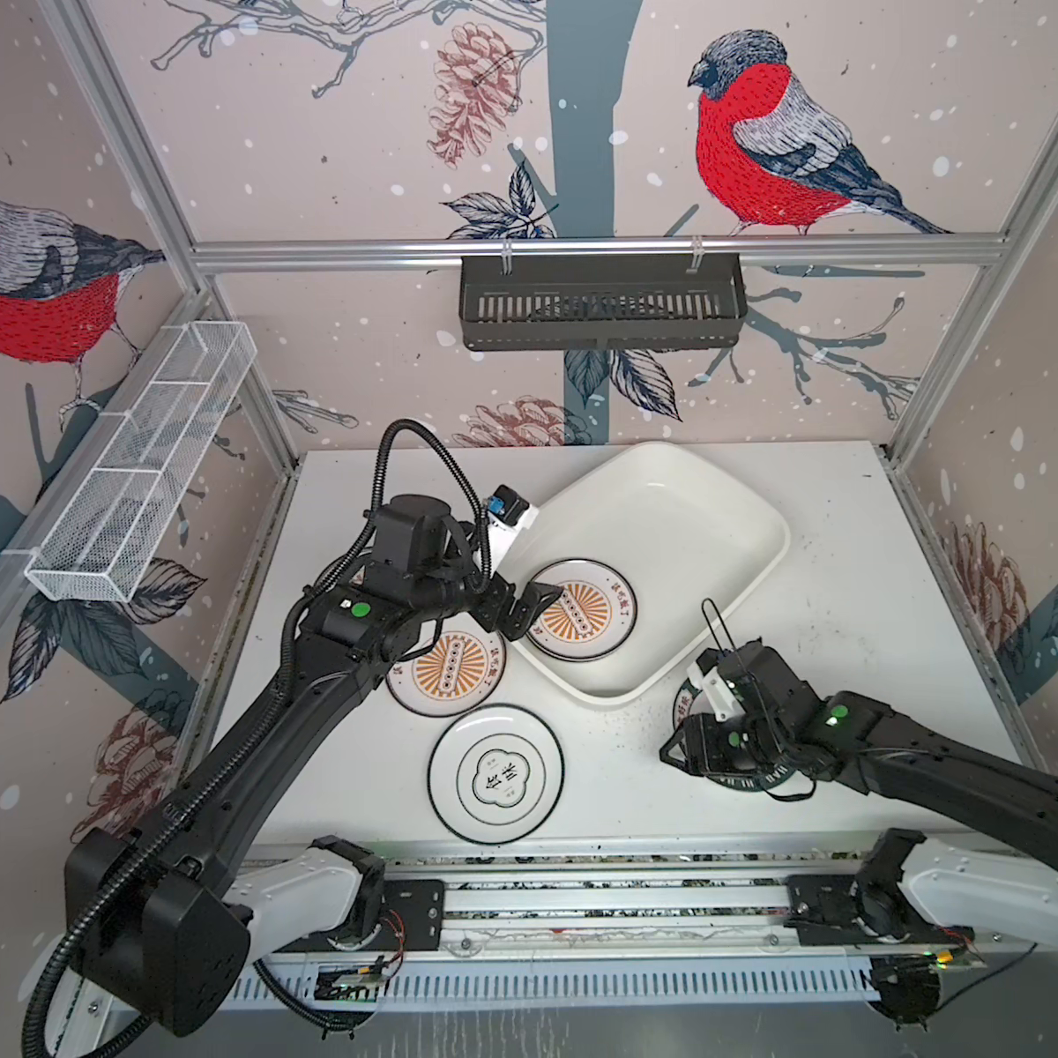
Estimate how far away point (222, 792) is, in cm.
42.8
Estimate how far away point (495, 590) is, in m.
0.666
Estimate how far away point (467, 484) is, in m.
0.641
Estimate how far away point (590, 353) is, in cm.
112.4
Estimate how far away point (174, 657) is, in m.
0.936
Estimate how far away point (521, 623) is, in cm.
67.4
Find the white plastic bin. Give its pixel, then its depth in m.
(693, 541), 1.069 m
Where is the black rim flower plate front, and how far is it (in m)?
(496, 775), 0.850 m
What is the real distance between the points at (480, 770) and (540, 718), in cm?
10.2
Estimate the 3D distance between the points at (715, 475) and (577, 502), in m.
0.245
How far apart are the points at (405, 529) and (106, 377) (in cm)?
53.8
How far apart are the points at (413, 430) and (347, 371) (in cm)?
60.5
